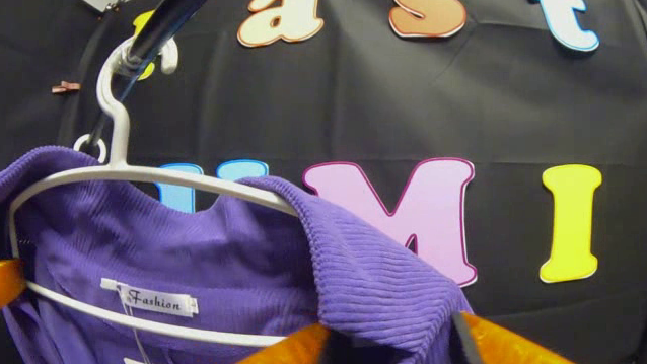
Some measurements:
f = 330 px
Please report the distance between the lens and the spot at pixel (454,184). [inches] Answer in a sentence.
Measured from the camera, the spot at pixel (454,184) is 24.4 inches away.

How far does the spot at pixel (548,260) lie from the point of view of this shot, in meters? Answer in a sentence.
In this image, the depth of the spot at pixel (548,260) is roughly 0.574 meters.

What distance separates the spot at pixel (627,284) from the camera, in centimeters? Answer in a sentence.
The range from the camera to the spot at pixel (627,284) is 51.6 centimeters.

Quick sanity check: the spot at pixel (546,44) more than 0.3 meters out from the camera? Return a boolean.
True

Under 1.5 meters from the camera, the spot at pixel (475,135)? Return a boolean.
True

